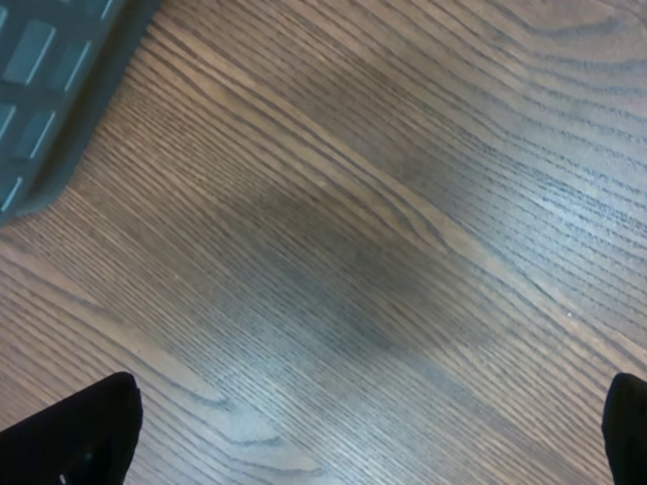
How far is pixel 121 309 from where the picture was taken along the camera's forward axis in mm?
272

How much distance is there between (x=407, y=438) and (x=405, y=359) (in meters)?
0.048

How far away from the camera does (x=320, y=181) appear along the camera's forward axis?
23.7 centimetres

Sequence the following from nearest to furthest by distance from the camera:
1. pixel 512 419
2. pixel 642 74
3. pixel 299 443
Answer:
pixel 642 74 → pixel 512 419 → pixel 299 443

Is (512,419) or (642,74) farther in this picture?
(512,419)

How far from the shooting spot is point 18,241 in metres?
0.281

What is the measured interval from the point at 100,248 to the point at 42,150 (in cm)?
6.9

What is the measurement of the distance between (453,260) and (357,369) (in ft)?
0.268

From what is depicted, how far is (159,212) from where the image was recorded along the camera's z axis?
259mm

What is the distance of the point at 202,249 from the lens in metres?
0.256

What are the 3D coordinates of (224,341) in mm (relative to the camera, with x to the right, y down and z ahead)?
(-57, 58, 261)

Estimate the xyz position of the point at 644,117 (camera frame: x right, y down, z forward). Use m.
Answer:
(0.158, -0.061, 0.199)

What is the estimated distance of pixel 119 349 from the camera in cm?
27.6

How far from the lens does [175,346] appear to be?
0.880 ft

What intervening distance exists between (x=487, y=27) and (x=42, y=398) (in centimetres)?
34.1

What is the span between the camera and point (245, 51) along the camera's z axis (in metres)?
0.237

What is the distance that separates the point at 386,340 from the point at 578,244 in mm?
113

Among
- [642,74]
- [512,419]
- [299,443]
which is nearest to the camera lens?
[642,74]

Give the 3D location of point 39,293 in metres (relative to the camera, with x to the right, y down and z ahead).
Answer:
(-0.171, 0.031, 0.283)

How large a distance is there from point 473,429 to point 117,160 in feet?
0.825

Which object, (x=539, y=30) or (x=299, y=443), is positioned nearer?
(x=539, y=30)

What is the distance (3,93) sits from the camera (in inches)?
7.04

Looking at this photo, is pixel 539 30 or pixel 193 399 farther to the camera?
pixel 193 399
